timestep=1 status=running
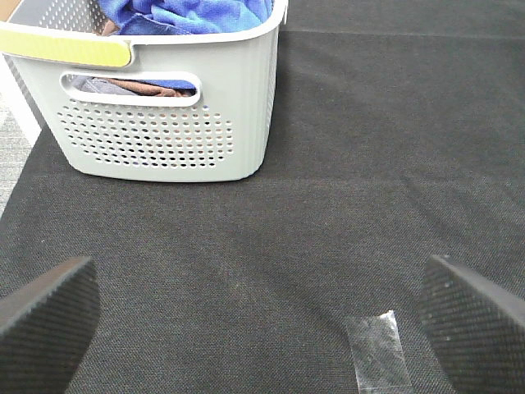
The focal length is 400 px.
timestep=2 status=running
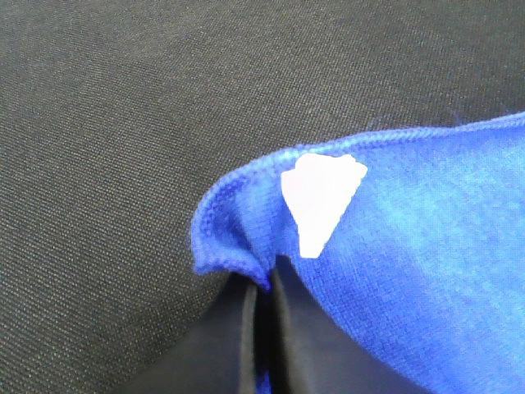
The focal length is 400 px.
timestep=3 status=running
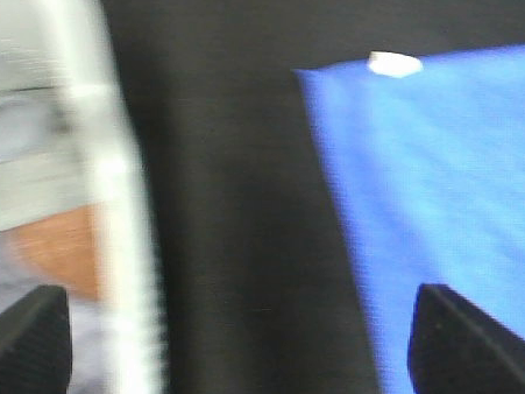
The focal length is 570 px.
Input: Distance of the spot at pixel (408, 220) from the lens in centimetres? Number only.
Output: 42.0
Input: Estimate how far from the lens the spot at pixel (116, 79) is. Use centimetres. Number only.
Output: 42.8
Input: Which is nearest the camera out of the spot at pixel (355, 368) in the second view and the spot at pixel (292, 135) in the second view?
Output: spot at pixel (355, 368) in the second view
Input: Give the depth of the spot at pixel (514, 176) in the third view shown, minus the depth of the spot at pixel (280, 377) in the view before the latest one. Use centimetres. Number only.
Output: 35.3
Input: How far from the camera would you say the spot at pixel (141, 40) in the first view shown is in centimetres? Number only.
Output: 31.3
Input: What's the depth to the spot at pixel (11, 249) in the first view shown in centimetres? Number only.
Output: 40.8
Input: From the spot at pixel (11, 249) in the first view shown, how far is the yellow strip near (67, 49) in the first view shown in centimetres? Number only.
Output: 21.6
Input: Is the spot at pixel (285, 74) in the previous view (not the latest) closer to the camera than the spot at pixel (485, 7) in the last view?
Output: yes
